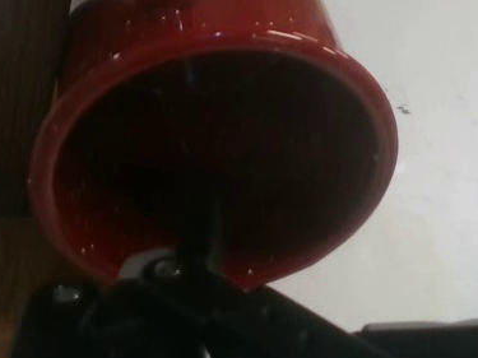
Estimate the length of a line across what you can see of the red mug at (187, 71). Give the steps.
Real size: about 8.8 cm
Opposite edges: (69, 45), (392, 117)
Size in the image = sqrt((392 - 69)^2 + (117 - 45)^2) = 331 px
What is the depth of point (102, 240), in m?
0.222
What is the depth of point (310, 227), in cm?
23.5
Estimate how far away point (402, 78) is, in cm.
41.2
